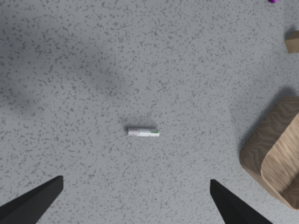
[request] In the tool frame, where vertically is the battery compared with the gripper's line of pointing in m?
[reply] 0.015 meters up
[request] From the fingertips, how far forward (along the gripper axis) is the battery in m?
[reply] approx. 0.109 meters
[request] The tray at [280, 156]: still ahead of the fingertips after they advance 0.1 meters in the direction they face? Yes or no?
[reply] yes
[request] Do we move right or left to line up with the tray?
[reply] right
